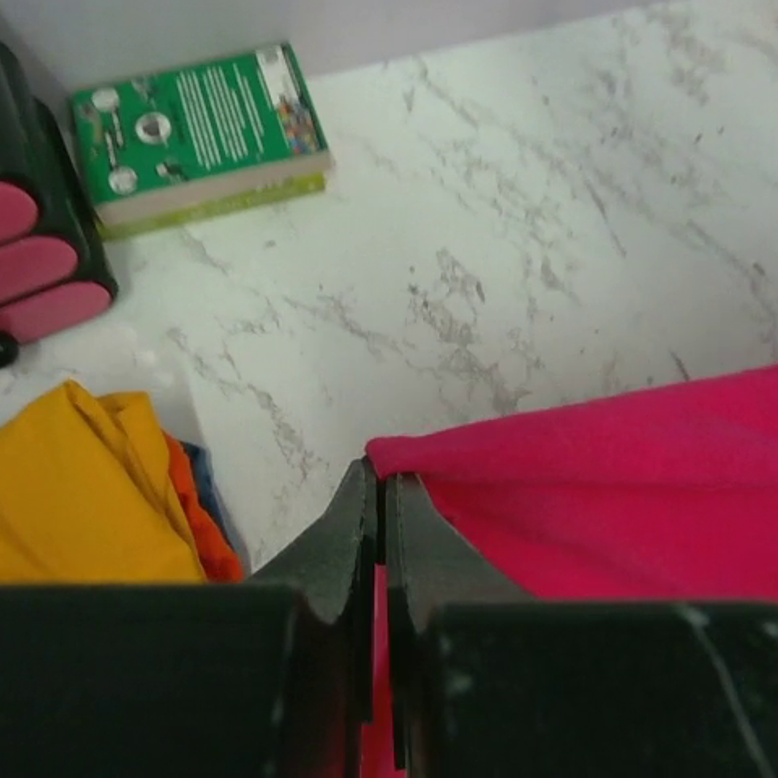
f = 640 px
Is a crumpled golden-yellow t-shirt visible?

yep

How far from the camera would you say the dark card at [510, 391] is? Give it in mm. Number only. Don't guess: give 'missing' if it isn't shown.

missing

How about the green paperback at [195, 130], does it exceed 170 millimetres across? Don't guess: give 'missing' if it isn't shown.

nope

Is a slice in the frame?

nope

